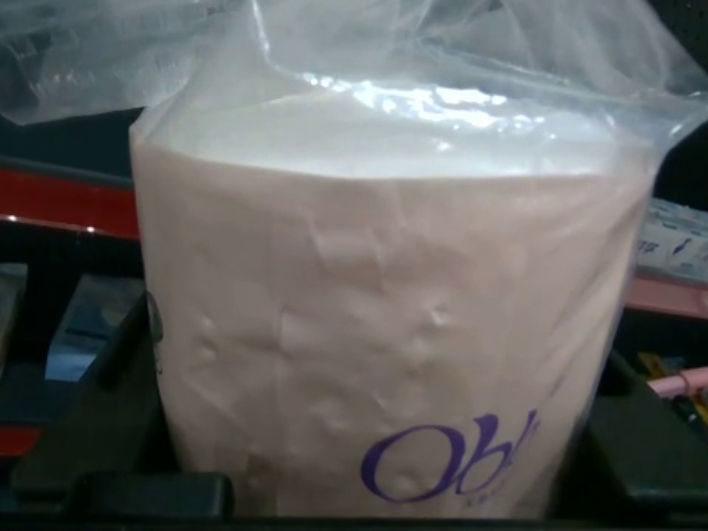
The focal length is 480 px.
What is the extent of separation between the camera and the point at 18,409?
21.81 inches

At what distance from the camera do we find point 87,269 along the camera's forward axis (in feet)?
2.28

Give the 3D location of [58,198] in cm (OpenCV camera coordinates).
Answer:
(-20.8, -4.7, 32.1)

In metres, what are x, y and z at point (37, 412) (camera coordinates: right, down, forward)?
(-0.390, 0.182, 0.560)

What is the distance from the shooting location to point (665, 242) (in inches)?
20.92

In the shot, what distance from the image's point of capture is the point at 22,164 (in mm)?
312

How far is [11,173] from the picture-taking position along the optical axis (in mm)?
309

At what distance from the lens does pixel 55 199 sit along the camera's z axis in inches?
12.61

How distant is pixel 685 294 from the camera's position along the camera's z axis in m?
0.58

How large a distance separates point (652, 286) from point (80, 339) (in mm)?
691

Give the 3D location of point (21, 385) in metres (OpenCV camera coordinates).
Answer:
(-0.419, 0.152, 0.570)

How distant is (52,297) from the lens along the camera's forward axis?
0.65m

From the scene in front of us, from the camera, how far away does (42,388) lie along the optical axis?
1.891 ft
